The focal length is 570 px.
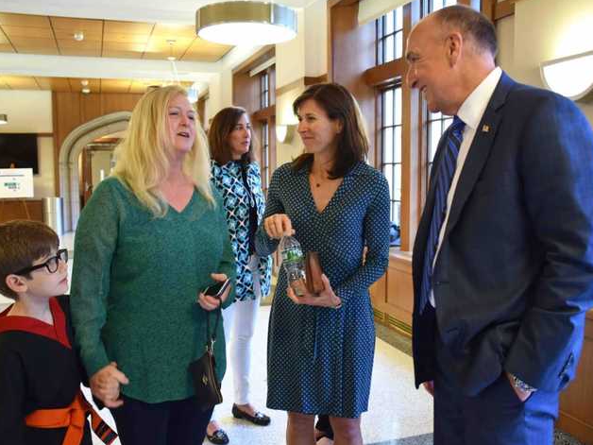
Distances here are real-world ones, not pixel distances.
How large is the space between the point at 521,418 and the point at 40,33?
9312 mm

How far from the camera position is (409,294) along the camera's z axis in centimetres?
497

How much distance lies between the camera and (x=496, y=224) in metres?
1.32

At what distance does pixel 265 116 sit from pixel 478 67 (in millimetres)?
8014

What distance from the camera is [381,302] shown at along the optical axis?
5454mm

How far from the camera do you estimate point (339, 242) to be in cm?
205

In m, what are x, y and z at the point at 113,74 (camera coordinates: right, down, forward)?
(-3.49, -2.83, 11.03)

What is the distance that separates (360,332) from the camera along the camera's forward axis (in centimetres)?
208

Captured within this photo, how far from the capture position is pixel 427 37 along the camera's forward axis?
1.48m

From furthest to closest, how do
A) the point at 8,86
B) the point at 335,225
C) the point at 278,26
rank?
the point at 8,86
the point at 278,26
the point at 335,225

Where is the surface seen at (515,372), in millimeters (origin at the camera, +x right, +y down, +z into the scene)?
(490, 336, 1279)

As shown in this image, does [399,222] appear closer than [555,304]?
No

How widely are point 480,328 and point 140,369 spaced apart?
3.11 ft

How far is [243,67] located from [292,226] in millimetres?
8000

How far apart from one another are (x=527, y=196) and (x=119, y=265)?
1.10 m

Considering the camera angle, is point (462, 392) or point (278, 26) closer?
point (462, 392)

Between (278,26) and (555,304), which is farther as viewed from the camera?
(278,26)

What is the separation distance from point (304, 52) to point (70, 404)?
5.31 m

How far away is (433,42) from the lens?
1.47 meters

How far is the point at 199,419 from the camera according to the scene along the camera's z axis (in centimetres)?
180

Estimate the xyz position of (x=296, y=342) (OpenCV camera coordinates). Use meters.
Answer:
(0.00, 0.44, 2.10)

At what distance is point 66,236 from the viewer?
48.9ft

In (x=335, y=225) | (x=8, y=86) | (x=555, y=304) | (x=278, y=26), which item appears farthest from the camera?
(x=8, y=86)
